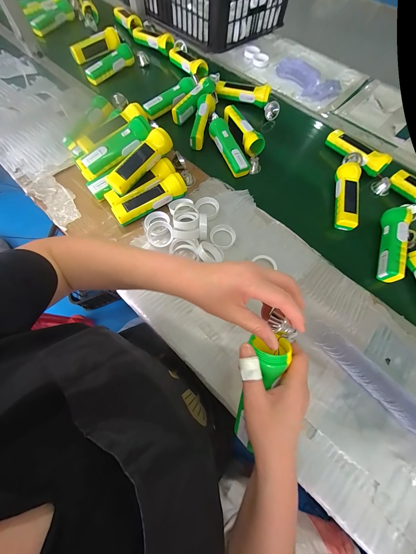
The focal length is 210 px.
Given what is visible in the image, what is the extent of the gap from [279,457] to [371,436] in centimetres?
22.7

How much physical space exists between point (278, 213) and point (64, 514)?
0.546 m

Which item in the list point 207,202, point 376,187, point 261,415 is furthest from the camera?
point 376,187

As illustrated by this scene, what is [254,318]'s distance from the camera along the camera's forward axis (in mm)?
234

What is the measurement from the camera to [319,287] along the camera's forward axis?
0.416 meters

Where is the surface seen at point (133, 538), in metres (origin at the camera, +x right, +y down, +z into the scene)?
(-0.048, 0.170, 0.138)

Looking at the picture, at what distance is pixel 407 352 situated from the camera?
38.1 centimetres

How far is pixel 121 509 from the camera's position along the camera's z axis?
5.74 inches

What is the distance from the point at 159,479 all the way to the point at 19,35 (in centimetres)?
115.9

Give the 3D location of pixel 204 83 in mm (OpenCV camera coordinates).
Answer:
(-11, -558, 612)

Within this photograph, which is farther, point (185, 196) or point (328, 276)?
point (185, 196)

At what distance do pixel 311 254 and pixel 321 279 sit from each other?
60 millimetres

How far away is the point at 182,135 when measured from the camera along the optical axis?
24.97 inches

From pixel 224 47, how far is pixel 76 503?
116.5 cm

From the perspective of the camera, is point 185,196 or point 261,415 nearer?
point 261,415

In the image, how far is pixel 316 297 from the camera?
40.9 cm

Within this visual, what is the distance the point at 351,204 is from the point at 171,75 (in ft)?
2.674

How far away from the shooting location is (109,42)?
2.455 feet

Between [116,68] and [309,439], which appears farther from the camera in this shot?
[116,68]

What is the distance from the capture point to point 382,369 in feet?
1.193

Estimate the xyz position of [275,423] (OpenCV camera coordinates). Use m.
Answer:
(0.069, 0.148, 0.215)

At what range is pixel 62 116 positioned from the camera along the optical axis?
23.44 inches

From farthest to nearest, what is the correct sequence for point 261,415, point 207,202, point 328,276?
point 207,202 > point 328,276 > point 261,415
